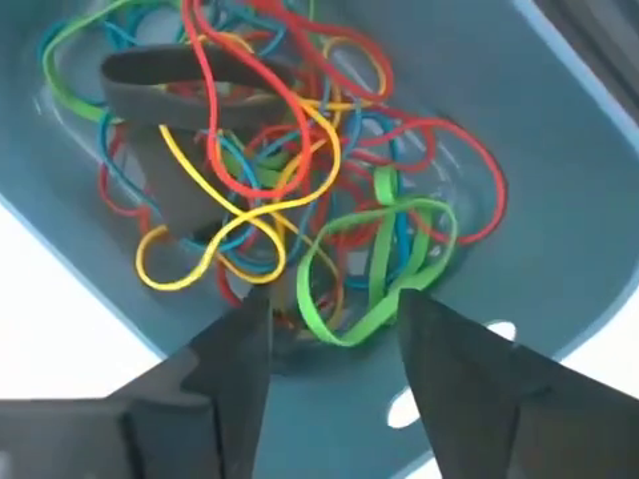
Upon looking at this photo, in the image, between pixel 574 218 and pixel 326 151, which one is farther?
pixel 326 151

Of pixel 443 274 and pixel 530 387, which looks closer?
pixel 530 387

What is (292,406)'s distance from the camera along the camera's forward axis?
0.153m

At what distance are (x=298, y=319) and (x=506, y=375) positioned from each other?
11.7 centimetres

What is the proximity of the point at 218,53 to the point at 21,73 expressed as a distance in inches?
3.41

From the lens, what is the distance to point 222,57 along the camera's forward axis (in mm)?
137

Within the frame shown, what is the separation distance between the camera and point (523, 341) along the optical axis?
122 millimetres

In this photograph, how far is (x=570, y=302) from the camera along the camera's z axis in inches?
4.65

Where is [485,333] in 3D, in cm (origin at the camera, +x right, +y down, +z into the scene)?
(3.0, 1.7, 8.0)

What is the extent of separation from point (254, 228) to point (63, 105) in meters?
0.096

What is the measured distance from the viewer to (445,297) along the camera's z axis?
0.159 meters

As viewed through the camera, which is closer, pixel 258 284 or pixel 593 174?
pixel 593 174

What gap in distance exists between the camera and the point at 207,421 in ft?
0.190

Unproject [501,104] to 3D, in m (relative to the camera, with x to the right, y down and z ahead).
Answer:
(0.055, -0.041, 0.134)

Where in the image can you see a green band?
(373, 272)

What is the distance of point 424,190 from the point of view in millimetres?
173

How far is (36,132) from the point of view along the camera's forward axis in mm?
160
